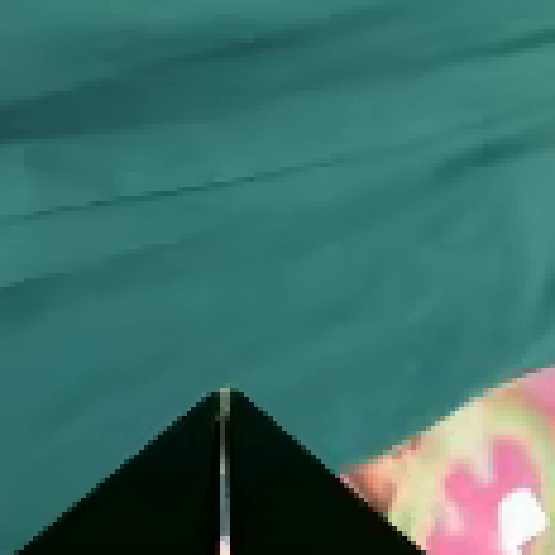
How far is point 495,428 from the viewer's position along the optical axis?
533 mm

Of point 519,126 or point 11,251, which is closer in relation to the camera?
point 11,251

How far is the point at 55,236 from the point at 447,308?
0.615ft

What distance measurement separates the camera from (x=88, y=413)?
366mm

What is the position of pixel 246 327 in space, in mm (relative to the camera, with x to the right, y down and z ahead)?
(-11, 18, 404)

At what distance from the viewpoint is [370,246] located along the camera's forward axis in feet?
1.442

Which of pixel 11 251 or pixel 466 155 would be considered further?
pixel 466 155

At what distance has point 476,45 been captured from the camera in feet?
1.477

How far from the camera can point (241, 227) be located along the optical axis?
39.2cm

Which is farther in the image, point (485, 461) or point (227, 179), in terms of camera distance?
point (485, 461)

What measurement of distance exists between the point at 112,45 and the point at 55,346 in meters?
0.094

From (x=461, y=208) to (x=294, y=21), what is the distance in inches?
4.61

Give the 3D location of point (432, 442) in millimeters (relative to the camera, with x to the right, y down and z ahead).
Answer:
(67, 72, 505)

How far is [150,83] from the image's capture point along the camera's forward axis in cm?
36.4

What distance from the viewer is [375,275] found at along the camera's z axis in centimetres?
44.3

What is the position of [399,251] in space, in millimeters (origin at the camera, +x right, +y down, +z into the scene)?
(47, -10, 450)

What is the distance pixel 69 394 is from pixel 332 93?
13.8cm

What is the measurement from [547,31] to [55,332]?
24.8cm

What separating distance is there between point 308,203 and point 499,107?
4.01 inches

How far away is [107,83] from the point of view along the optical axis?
0.354 m

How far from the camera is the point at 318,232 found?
419 mm
